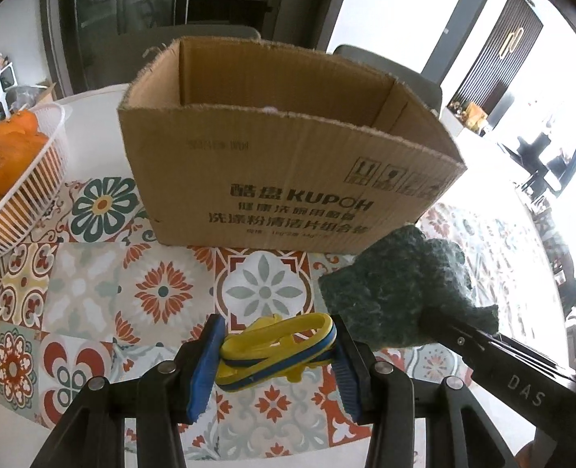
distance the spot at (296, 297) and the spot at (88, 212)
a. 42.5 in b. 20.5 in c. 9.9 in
c
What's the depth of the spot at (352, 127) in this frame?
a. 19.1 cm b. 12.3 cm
b
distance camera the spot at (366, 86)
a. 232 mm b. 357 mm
a
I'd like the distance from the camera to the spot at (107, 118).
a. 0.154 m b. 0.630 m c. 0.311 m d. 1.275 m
c
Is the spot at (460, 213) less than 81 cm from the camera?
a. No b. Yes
b
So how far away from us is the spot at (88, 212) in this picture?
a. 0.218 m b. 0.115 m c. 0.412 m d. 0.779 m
a
